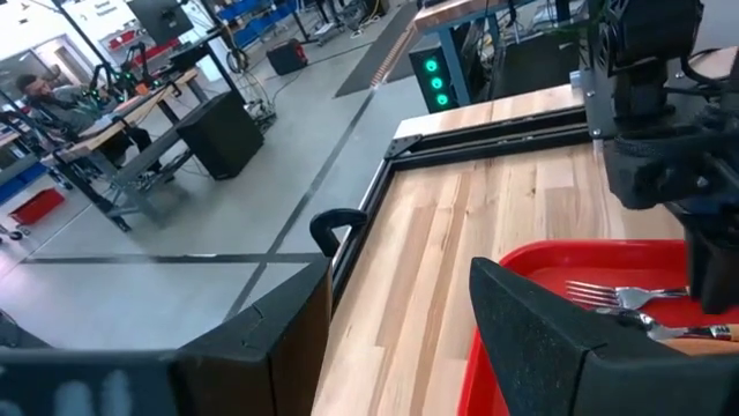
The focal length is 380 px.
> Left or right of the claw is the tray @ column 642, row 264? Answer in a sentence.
From the hand's current position, the tray @ column 642, row 264 is to the right.
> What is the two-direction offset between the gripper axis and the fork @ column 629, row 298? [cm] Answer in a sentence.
Aligning the claw with the fork @ column 629, row 298 in the gripper's frame takes 22 centimetres right and 13 centimetres down.
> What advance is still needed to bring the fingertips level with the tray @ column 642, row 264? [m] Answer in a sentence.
Looking down the gripper's axis, the fingertips are behind the tray @ column 642, row 264 by 0.22 metres.
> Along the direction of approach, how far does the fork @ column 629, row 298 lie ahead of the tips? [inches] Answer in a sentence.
The fork @ column 629, row 298 lies ahead of the gripper tips, along the gripper axis, by 8 inches.
